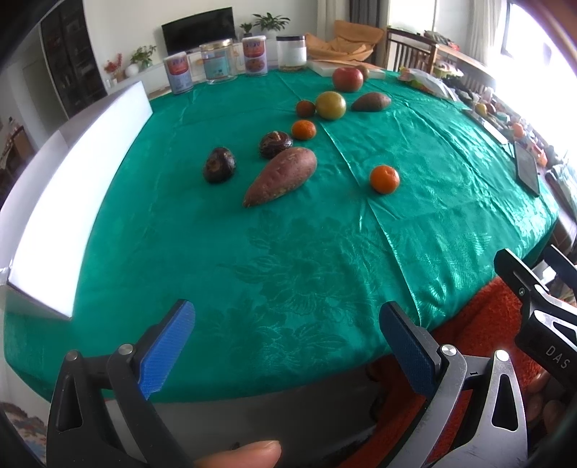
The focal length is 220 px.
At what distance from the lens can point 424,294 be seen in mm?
163

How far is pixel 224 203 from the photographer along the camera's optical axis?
228mm

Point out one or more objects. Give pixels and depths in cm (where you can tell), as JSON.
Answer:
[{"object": "green-yellow fruit", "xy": [330, 105], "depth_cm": 29.4}, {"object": "green tablecloth", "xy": [288, 252], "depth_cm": 19.3}, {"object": "red apple", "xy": [347, 79], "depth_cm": 36.9}, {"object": "large sweet potato", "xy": [281, 175], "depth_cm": 20.3}, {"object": "white board", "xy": [72, 187]}]

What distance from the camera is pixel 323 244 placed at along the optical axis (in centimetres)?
19.5

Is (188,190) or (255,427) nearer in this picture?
(188,190)

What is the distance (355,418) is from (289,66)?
90.8cm

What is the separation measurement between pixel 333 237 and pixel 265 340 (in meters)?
0.106

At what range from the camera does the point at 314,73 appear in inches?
19.60

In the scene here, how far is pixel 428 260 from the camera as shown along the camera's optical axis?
7.11 inches

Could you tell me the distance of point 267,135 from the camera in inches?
10.25

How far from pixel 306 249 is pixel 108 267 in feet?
0.711

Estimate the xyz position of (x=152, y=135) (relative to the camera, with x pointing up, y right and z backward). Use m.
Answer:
(0.199, -0.259, -0.341)

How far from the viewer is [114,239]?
0.686ft

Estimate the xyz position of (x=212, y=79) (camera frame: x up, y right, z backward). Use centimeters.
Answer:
(43.4, -20.0, -47.0)

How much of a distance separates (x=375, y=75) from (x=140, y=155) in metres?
0.636

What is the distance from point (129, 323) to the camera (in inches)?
6.15

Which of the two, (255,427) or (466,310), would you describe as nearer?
(466,310)

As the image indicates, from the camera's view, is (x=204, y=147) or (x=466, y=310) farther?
(x=204, y=147)
